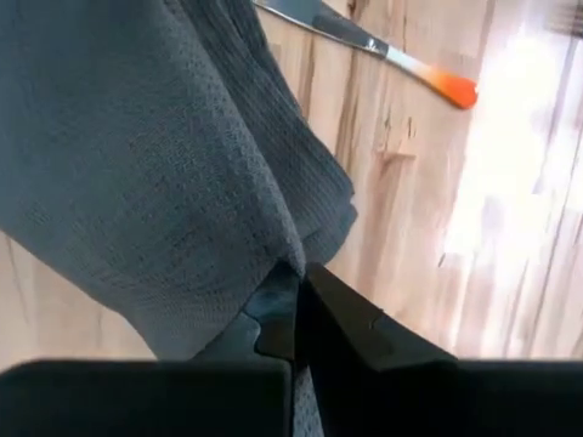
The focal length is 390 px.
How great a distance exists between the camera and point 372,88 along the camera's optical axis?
0.279 metres

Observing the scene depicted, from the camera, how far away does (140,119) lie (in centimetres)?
16.9

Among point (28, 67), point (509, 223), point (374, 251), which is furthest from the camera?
point (509, 223)

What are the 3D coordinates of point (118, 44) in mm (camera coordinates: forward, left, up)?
(167, 77, 78)

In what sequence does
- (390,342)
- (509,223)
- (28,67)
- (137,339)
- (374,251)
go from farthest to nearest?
(509,223) → (374,251) → (137,339) → (28,67) → (390,342)

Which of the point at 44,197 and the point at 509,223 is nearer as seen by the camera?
the point at 44,197

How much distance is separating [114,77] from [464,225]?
30.8cm

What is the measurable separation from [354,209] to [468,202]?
127mm

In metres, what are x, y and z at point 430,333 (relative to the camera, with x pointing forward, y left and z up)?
(0.368, -0.127, -0.105)

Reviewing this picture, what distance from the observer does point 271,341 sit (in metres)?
0.063

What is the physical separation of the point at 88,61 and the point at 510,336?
46.5 cm

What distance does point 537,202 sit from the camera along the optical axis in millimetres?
406

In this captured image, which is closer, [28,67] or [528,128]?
[28,67]

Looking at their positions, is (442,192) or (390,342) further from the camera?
(442,192)

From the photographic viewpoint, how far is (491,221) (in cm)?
37.6

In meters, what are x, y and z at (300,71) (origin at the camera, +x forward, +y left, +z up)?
(0.249, -0.005, 0.094)

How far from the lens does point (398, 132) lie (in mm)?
299

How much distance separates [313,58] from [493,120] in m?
0.187

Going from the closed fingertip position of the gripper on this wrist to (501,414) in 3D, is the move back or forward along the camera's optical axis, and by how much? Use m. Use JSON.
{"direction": "back", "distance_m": 0.074}

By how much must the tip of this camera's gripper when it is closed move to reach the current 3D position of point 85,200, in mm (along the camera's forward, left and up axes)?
(65, 98, 26)

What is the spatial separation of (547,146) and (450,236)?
0.143 meters

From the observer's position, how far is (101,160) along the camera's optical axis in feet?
0.565

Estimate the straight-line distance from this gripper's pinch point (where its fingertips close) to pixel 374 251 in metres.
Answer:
0.213

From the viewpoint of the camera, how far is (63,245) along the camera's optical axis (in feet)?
0.587

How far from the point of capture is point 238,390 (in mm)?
33

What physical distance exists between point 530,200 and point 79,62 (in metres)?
0.405

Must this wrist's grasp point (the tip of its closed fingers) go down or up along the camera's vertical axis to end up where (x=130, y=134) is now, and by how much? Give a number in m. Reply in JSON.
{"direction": "up", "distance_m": 0.056}
